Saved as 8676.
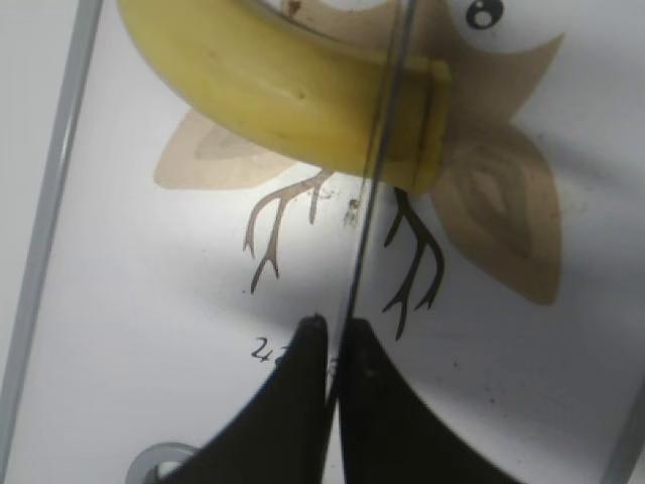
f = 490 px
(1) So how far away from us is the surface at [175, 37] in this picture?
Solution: 12.2 centimeters.
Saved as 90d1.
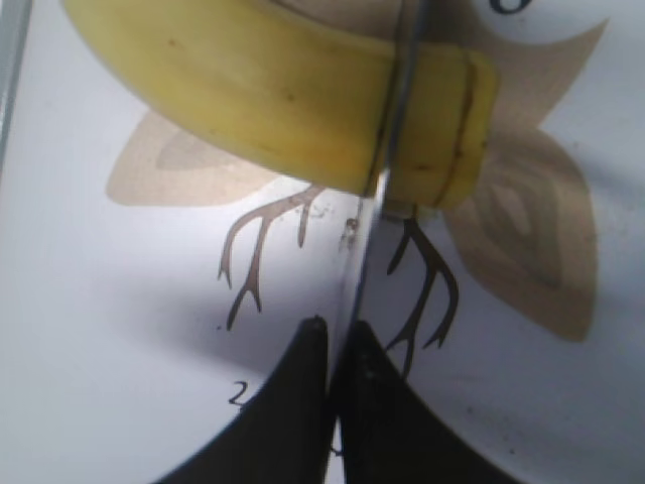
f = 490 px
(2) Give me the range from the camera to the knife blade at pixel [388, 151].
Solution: 8.3 centimeters.
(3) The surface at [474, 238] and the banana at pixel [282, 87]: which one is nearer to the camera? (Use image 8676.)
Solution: The banana at pixel [282, 87].
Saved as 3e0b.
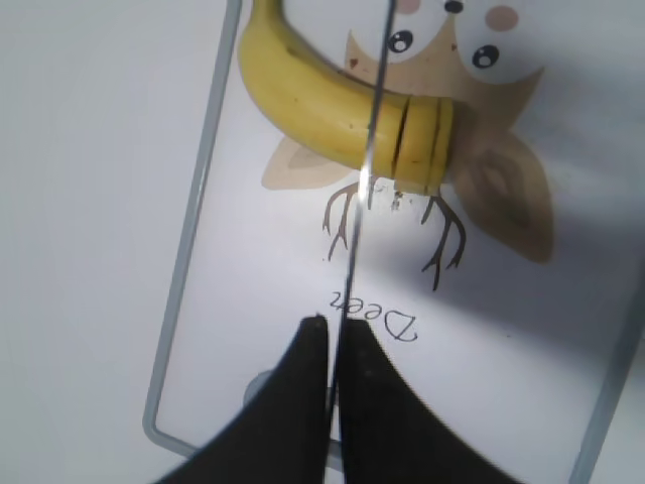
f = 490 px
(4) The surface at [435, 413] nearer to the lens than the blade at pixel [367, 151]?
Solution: Nope.
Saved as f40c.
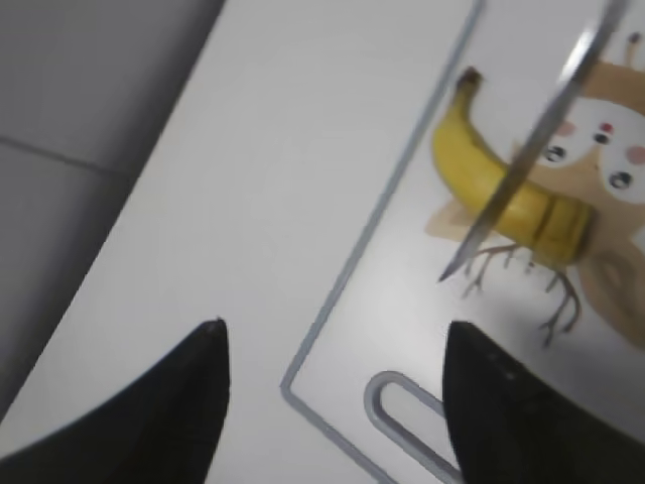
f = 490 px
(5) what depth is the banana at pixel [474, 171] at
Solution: 29.1 centimeters.
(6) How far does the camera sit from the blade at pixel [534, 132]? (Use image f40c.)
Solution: 31.0 centimeters.
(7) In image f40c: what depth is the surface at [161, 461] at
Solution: 7.9 centimeters.
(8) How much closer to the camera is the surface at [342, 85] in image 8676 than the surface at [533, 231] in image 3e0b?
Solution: 9.6 centimeters.
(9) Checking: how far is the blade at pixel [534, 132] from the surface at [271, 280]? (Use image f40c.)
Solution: 20.9 centimeters.
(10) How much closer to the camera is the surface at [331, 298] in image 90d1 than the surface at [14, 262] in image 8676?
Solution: 5.4 centimeters.
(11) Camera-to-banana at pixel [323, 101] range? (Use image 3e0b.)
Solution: 19.6 centimeters.
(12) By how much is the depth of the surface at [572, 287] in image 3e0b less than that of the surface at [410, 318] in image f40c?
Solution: 11.3 centimeters.
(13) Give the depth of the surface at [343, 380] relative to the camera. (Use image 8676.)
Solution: 10.1 centimeters.
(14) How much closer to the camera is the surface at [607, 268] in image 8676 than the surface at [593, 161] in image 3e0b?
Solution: 5.2 centimeters.
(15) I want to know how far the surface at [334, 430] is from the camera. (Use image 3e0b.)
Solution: 24.9 centimeters.
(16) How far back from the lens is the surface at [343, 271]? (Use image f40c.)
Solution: 35.0 centimeters.
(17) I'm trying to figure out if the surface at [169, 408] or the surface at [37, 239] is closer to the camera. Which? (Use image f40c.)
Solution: The surface at [169, 408].
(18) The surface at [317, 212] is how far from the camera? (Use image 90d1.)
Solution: 11.7 centimeters.
